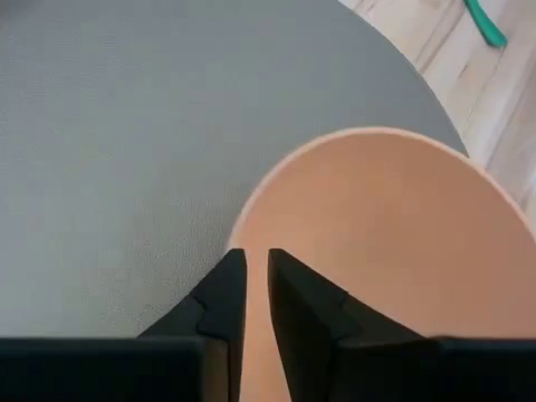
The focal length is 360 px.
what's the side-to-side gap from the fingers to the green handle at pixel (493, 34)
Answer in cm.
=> 20.9 centimeters right
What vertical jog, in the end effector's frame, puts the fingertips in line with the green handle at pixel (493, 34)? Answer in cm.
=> 8.7 centimeters up
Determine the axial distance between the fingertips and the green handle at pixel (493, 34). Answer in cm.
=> about 22.9 centimeters
